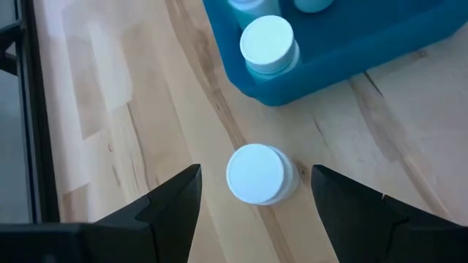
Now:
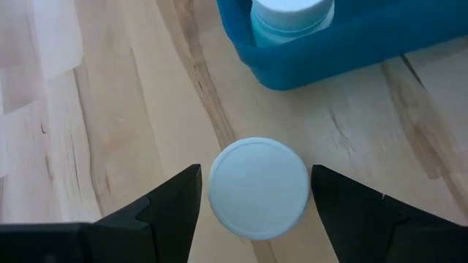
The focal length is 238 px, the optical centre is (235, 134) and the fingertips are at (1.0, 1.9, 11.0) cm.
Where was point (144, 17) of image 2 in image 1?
[173, 59]
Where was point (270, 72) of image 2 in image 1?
[264, 98]
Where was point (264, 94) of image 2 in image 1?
[263, 110]
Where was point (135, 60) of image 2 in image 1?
[170, 92]
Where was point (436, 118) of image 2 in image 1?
[392, 117]
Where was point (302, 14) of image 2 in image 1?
[276, 64]
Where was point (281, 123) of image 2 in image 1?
[278, 131]
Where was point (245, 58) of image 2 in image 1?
[245, 92]
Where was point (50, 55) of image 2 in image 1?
[109, 94]
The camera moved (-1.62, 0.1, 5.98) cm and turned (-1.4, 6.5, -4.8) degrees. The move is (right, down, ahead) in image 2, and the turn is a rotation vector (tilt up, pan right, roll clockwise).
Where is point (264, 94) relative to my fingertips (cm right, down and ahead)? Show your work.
Match in image 1: (263, 110)
Lens distortion: small
With the camera's turn undone = (263, 110) rotated by (1.4, -6.5, 4.8) degrees = (238, 106)
Parallax in x = 238 − 264 = -26 px
Pixels from centre = 238 − 235 = 3 px
Depth = (focal length × move right − pixels from centre × move ahead) ÷ parallax = (238 × (-1.62) − 3 × 5.98) ÷ (-26) = (-385.56 − 17.94) ÷ (-26) = -403.5 ÷ (-26) = 15.5 cm
Right of the camera = (x − centre x) × depth ÷ focal length = (264 − 235) × 15.5 ÷ 238 = 1.9 cm
Down from the camera = (y − centre y) × depth ÷ focal length = (94 − 134) × 15.5 ÷ 238 = -2.6 cm
Offset = (right, down, depth) − fingertips = (1.9, -2.6, 15.5) − (1.0, 1.9, 11.0) = (0.9, -4.5, 4.5) cm
Would closing now pinch that exact spot? no
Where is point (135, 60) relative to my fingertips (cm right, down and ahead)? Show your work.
Match in image 1: (170, 92)
Lens distortion: small
With the camera's turn undone = (170, 92) rotated by (1.4, -6.5, 4.8) degrees = (144, 78)
Parallax in y = 78 − 60 = 18 px
Pixels from centre = 78 − 134 = -56 px
Depth = (focal length × move down − pixels from centre × move ahead) ÷ parallax = (238 × 0.1 − (-56) × 5.98) ÷ 18 = (23.8 − (-334.88)) ÷ 18 = 358.68 ÷ 18 = 19.9 cm
Right of the camera = (x − centre x) × depth ÷ focal length = (135 − 235) × 19.9 ÷ 238 = -8.4 cm
Down from the camera = (y − centre y) × depth ÷ focal length = (60 − 134) × 19.9 ÷ 238 = -6.2 cm
Offset = (right, down, depth) − fingertips = (-8.4, -6.2, 19.9) − (1.0, 1.9, 11.0) = (-9.4, -8.1, 8.9) cm
Would closing now pinch that exact spot? no
